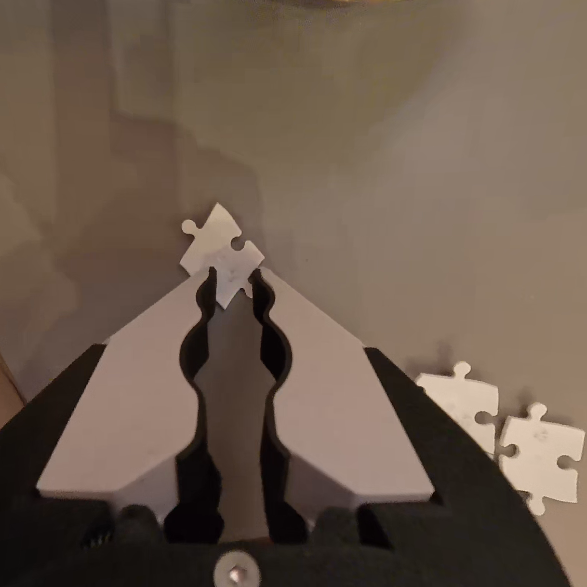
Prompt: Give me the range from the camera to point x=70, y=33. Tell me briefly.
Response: 0.153 meters from the camera.

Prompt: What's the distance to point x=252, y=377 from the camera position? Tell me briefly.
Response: Somewhere near 0.152 meters.

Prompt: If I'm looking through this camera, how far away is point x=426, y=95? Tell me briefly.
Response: Estimated at 0.165 meters.

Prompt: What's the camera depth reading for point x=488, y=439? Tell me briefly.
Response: Point x=488, y=439 sits about 0.155 meters away.

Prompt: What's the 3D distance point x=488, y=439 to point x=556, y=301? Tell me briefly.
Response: That's roughly 0.058 meters.

